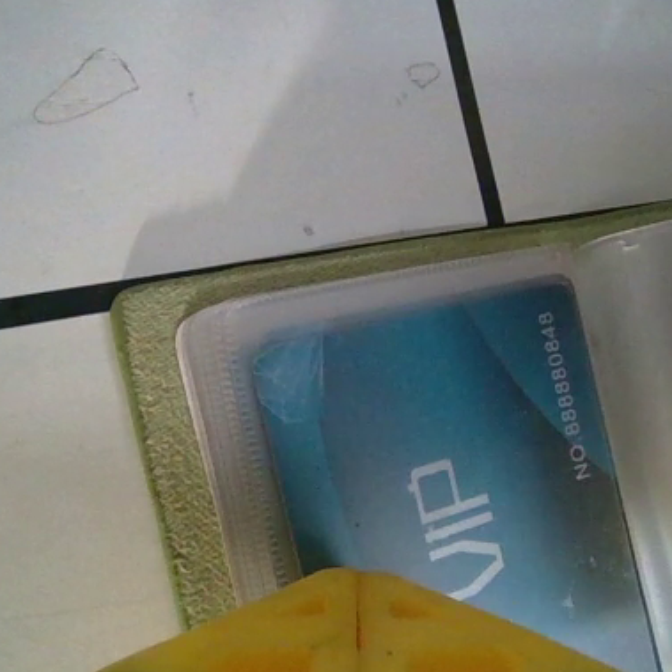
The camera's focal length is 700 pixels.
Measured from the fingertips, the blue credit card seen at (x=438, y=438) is 2.7 centimeters away.
